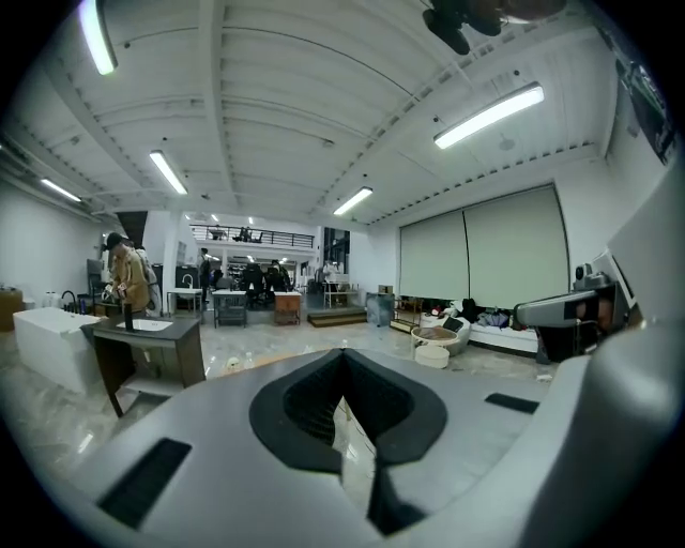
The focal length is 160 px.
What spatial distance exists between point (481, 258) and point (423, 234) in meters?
1.44

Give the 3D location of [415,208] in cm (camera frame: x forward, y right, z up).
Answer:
(343.7, 177.0, 149.8)

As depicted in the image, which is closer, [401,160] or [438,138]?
[438,138]

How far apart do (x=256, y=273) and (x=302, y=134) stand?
3.46 m

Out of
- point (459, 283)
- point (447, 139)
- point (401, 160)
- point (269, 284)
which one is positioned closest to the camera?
point (447, 139)

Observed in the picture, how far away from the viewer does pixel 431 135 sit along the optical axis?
57.49 inches

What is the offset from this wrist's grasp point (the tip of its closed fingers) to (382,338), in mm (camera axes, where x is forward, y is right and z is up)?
(2847, 817, -1256)

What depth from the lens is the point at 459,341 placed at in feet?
6.41

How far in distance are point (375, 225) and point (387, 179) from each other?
2224 mm

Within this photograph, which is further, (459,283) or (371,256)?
(371,256)

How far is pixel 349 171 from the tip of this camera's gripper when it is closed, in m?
2.76

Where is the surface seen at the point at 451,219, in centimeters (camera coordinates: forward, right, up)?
(292.5, 233.6, 109.8)

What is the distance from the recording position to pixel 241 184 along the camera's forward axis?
2616 mm

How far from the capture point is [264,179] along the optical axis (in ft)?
8.31

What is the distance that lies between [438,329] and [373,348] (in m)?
1.17

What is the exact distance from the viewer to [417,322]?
10.748 feet

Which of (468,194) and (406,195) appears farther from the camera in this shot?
(406,195)

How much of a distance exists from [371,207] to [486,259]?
272.9 centimetres

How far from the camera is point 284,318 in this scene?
12.235 feet

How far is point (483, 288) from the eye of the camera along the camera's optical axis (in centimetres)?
238.2

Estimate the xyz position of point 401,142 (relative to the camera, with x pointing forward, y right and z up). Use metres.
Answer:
(1.672, 0.791, 1.663)

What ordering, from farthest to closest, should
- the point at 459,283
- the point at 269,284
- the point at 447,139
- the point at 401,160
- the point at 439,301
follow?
the point at 269,284, the point at 439,301, the point at 459,283, the point at 401,160, the point at 447,139

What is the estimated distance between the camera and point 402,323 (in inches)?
135.85

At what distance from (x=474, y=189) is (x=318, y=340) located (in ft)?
13.15

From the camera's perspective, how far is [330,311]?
4.34 metres

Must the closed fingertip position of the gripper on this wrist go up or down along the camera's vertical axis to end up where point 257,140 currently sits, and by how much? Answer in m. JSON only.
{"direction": "up", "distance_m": 1.772}

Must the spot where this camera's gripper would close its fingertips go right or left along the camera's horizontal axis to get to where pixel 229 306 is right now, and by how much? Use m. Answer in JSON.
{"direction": "left", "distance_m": 2.559}
